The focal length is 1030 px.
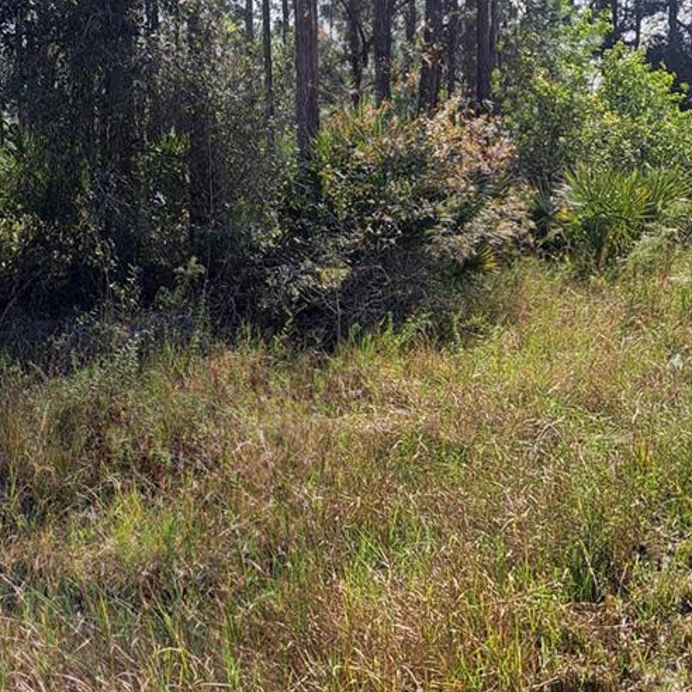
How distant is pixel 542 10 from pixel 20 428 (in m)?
27.3

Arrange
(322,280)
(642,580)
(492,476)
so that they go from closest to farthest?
(642,580) → (492,476) → (322,280)

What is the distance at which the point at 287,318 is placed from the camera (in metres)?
9.17

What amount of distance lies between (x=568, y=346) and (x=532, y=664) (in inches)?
187

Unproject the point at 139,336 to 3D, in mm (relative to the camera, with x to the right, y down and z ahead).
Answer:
(-1662, -71, 8114)

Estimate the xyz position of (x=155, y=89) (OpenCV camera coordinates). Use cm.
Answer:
(-191, -255, 1008)

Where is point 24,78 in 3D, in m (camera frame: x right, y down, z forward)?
(-3.23, -2.70, 9.99)

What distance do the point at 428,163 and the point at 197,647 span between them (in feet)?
28.5

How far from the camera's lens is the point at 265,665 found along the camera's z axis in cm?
341

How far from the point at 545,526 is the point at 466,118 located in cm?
1198

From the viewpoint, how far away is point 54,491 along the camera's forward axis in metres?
5.22

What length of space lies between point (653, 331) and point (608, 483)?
380cm

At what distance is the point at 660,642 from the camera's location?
3784mm

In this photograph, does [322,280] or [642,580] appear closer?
[642,580]

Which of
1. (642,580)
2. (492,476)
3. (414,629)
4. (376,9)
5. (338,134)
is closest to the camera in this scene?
(414,629)

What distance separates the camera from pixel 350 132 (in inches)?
481

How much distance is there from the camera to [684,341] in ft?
27.0

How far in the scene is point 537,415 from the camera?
613 centimetres

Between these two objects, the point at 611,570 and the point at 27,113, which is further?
the point at 27,113

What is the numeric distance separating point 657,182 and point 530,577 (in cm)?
1238

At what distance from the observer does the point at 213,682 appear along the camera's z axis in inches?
129

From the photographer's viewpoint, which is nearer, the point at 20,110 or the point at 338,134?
the point at 20,110

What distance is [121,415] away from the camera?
6187mm
